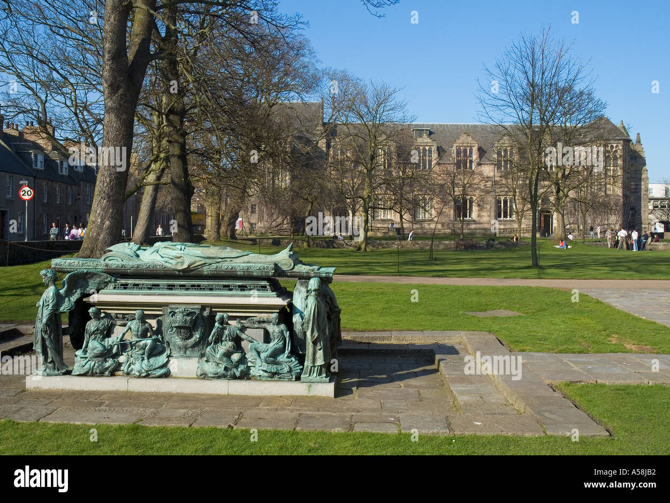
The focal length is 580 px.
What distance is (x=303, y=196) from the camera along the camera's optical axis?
4000 centimetres

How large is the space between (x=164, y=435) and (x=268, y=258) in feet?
7.39

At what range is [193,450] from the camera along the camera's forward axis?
4.55m

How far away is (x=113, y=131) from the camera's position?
13523 millimetres

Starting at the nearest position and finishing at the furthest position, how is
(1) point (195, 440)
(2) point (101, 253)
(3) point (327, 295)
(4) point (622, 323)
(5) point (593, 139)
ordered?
(1) point (195, 440) < (3) point (327, 295) < (4) point (622, 323) < (2) point (101, 253) < (5) point (593, 139)

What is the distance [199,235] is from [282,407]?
117 ft

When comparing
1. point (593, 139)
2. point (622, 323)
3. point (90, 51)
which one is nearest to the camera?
point (622, 323)

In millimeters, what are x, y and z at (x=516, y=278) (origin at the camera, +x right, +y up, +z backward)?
(6750, -997, -21453)

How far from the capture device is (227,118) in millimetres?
15789

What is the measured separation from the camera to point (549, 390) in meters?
6.11

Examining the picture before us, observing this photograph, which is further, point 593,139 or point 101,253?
point 593,139

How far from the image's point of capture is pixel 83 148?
22.0m

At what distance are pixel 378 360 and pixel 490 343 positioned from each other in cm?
173

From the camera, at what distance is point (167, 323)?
6.49m

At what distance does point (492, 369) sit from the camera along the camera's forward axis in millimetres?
7082

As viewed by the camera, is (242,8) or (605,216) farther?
(605,216)

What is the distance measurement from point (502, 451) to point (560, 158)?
107 ft

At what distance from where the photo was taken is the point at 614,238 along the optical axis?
47500 millimetres

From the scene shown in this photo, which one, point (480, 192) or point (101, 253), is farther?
point (480, 192)

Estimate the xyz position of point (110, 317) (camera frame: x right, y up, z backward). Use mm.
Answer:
(-2603, -770, -6676)

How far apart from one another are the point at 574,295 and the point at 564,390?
31.7ft

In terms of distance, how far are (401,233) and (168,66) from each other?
154 ft
